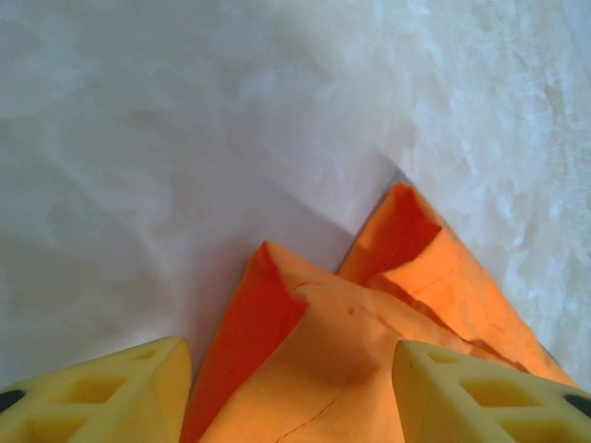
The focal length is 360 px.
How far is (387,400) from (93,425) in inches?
2.93

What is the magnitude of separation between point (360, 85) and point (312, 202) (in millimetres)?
54

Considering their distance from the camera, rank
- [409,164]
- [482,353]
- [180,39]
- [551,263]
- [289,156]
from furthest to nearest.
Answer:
[551,263] → [482,353] → [409,164] → [289,156] → [180,39]

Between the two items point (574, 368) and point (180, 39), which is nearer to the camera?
point (180, 39)

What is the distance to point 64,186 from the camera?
0.091 metres

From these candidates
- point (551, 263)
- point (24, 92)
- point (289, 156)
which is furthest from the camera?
point (551, 263)

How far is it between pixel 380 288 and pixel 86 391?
102 mm

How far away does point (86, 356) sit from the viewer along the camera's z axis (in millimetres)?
95

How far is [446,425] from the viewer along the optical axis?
6.5cm

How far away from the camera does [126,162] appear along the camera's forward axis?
99 millimetres

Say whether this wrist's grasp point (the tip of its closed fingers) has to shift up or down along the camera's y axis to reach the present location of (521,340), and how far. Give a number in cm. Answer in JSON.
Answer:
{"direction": "down", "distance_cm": 3.3}

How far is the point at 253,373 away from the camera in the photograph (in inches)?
3.42

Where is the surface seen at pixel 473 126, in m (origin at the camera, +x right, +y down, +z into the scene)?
(0.101, -0.054, 0.198)

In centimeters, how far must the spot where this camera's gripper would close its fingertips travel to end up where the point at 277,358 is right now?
0.8

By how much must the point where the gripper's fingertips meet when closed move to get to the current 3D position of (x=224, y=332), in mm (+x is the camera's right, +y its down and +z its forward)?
(-20, -2, 15)

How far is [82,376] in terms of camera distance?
71 millimetres

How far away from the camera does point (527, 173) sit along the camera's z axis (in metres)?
0.238

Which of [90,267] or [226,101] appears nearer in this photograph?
[90,267]

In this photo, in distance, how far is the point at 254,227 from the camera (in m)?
0.123

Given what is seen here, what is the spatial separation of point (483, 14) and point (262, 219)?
7.13 inches

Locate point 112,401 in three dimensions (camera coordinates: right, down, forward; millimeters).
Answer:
(-30, 30, 62)

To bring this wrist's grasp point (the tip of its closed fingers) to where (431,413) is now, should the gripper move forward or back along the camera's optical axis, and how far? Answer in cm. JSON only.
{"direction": "back", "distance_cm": 2.2}

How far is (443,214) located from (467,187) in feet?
0.087

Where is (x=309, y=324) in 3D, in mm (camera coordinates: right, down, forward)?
(5, 24, 88)

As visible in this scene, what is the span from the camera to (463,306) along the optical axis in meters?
0.168

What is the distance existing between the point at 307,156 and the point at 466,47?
12.6cm
